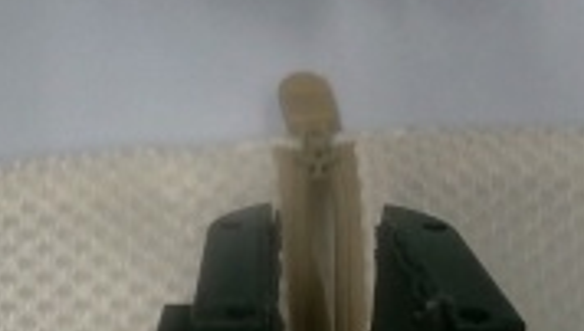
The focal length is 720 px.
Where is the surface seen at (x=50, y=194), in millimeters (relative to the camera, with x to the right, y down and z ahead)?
(-48, 6, 139)

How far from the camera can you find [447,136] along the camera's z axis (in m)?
0.152

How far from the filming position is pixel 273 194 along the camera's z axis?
136 mm

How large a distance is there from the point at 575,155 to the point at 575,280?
0.027 meters

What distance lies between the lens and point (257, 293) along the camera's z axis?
0.250ft

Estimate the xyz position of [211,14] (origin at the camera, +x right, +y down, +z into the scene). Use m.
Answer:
(-0.018, -0.032, 0.158)

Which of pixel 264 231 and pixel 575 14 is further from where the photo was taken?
pixel 575 14

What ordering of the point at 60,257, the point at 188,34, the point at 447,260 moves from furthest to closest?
the point at 188,34 → the point at 60,257 → the point at 447,260

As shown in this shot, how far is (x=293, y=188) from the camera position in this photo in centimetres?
13.3

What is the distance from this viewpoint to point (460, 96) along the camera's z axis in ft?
0.510

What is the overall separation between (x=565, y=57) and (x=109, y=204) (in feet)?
0.335

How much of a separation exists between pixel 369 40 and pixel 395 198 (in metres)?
0.037

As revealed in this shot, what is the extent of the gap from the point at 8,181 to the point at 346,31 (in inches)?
3.06

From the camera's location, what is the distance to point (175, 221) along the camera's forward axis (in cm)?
13.9

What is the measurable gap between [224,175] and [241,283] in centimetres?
6.7

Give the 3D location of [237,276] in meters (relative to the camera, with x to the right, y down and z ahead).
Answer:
(-0.006, 0.013, 0.080)

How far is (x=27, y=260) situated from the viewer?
13.4cm

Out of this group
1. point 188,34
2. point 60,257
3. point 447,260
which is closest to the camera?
point 447,260

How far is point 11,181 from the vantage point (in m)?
0.140

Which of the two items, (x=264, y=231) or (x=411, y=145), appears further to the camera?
(x=411, y=145)

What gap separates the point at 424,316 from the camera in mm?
75

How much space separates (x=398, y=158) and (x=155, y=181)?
50 millimetres
